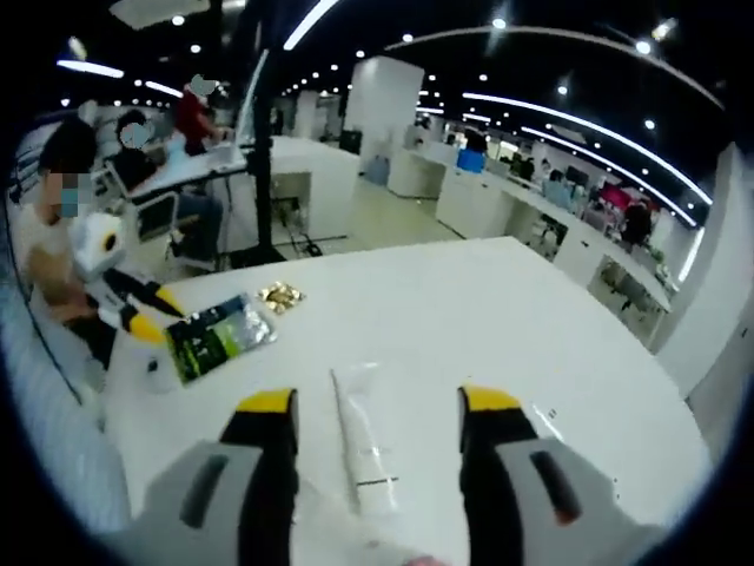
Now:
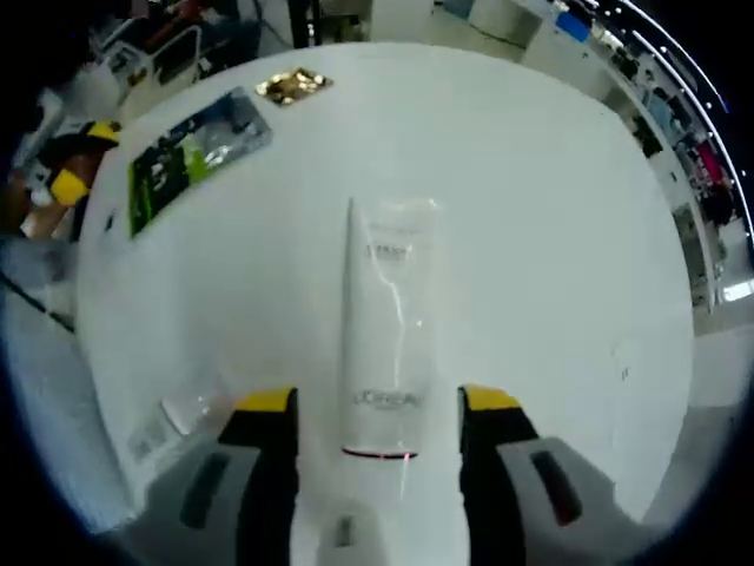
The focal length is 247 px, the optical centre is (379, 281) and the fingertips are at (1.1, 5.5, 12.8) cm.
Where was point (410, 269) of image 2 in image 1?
[371, 397]
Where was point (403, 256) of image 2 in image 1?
[366, 390]
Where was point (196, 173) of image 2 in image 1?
[231, 352]
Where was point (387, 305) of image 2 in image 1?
[361, 416]
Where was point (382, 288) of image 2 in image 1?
[354, 410]
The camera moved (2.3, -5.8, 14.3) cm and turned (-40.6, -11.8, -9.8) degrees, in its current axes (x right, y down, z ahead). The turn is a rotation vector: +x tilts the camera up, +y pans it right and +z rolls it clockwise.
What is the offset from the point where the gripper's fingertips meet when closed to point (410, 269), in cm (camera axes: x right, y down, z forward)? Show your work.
Same point in image 1: (371, 397)
Lens distortion: too large to triangulate
Depth by eye ≈ 15.4 cm
Right of the camera = (x - centre x) × depth / focal length = (410 - 379) × 15.4 / 247 = 1.9 cm
Down from the camera = (y - centre y) × depth / focal length = (269 - 281) × 15.4 / 247 = -0.7 cm
Offset = (right, down, depth) - fingertips = (1.9, -0.7, 15.4) - (1.1, 5.5, 12.8) = (0.8, -6.2, 2.6) cm
Between the fingers? no
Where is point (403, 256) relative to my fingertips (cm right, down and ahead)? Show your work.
Same point in image 1: (366, 390)
Lens distortion: too large to triangulate
Depth by eye ≈ 15.5 cm
Right of the camera = (x - centre x) × depth / focal length = (403 - 379) × 15.5 / 247 = 1.5 cm
Down from the camera = (y - centre y) × depth / focal length = (256 - 281) × 15.5 / 247 = -1.6 cm
Offset = (right, down, depth) - fingertips = (1.5, -1.6, 15.5) - (1.1, 5.5, 12.8) = (0.4, -7.1, 2.7) cm
Between the fingers? no
